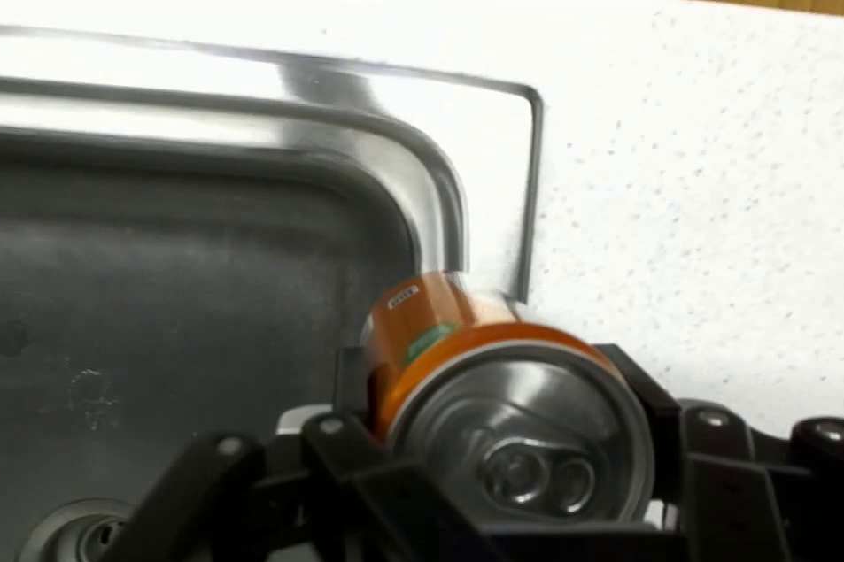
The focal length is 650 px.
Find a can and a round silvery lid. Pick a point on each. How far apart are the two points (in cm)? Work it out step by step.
Can: at (501, 401), depth ≈ 13.9 cm
Round silvery lid: at (525, 430), depth ≈ 13.8 cm
Difference across the image ≈ 0.8 cm
Depth difference = 13.9 − 13.8 = 0.1 cm
Distance = √(difference across the image² + depth difference²) = √(0.8² + 0.1²) = 0.8 cm
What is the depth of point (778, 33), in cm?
30.1
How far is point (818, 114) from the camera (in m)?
0.309
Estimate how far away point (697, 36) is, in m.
0.298
